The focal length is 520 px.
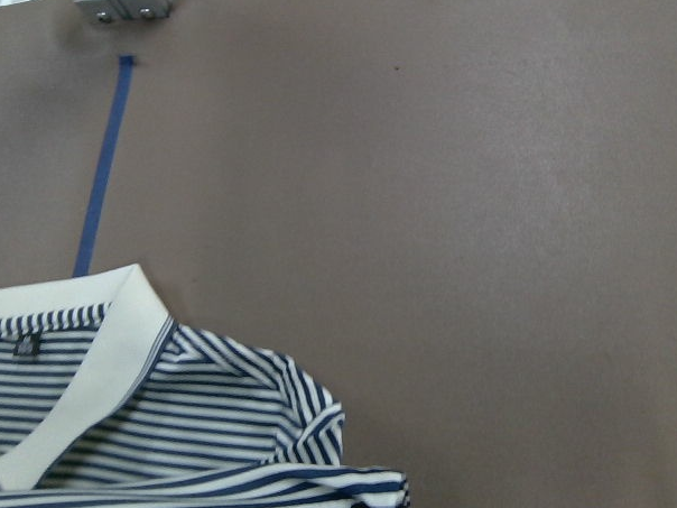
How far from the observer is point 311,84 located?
332 millimetres

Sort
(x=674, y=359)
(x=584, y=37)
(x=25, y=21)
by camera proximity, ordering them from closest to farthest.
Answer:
1. (x=674, y=359)
2. (x=584, y=37)
3. (x=25, y=21)

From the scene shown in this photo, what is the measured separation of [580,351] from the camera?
0.256 metres

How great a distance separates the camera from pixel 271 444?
10.25 inches

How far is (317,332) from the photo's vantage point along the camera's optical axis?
280 mm

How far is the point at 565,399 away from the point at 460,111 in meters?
0.170

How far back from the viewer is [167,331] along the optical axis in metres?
0.287

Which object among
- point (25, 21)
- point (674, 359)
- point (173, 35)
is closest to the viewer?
point (674, 359)

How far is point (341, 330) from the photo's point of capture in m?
0.278

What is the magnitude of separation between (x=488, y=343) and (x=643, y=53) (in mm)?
197

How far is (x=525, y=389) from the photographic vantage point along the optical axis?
0.254 m

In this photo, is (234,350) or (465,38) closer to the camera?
(234,350)

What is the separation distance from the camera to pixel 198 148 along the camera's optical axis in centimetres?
32.9

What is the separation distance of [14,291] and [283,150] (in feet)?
0.599

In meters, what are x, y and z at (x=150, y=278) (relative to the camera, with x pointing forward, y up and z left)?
(0.305, -0.015, 0.111)

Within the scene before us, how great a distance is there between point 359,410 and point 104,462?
13.6 centimetres

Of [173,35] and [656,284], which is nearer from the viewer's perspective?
[656,284]

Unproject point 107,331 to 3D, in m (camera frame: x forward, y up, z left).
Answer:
(0.289, -0.043, 0.129)

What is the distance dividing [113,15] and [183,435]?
288mm

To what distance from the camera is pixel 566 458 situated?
24.2 centimetres

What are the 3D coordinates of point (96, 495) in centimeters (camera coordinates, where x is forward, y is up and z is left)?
(21.5, -10.1, 10.1)

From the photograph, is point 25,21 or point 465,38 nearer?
point 465,38

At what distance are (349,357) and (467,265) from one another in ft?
0.264
